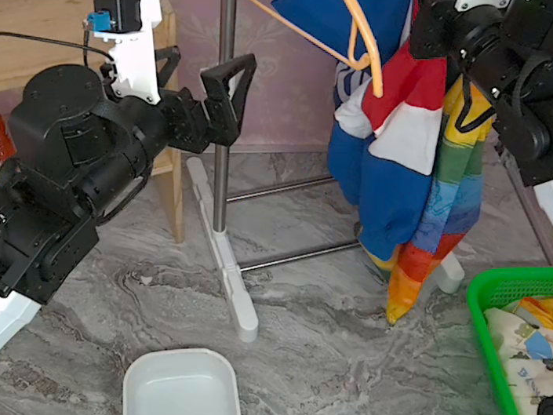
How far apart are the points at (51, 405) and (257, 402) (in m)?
0.316
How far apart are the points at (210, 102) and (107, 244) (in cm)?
63.6
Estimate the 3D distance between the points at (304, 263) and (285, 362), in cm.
19.0
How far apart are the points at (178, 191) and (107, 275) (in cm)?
21.1
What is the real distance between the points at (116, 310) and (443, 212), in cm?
54.4
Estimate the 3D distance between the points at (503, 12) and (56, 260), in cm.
47.4
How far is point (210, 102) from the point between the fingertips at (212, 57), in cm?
9.7
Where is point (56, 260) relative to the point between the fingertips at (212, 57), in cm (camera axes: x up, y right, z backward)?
-18.5, -12.0, 13.8
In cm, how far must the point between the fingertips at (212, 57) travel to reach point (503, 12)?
28.1
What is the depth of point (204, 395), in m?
0.889
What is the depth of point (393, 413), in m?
0.879
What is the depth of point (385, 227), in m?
0.797
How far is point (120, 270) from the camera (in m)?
1.044
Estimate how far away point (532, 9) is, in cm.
45.1
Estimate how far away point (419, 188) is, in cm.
71.1
